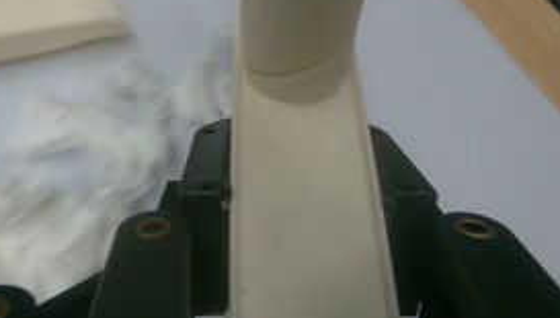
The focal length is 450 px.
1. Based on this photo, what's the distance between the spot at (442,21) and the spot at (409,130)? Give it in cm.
8.0 cm
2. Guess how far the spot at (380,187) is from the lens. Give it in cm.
8.4 cm
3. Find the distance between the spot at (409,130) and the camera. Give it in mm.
204 mm
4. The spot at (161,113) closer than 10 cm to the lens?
no
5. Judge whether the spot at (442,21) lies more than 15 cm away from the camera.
yes
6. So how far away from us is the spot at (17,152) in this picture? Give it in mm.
154 mm
